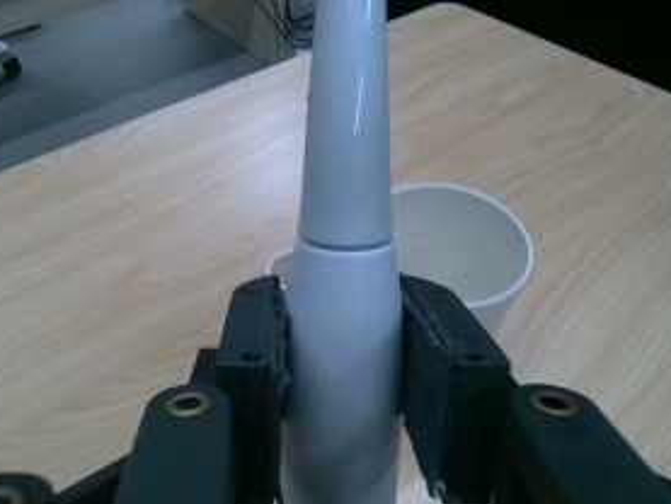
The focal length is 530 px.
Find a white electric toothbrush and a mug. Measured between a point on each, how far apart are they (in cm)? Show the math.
White electric toothbrush: pixel (342, 301), depth ≈ 9.0 cm
Mug: pixel (466, 248), depth ≈ 26.8 cm
Gap across the image ≈ 8.6 cm
Depth gap = 26.8 - 9.0 = 17.8 cm
Distance = sqrt(gap across the image^2 + depth gap^2) = sqrt(8.6^2 + 17.8^2) = 19.8 cm
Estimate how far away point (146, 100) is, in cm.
165.5
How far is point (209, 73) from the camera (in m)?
1.749
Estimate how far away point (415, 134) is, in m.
0.446
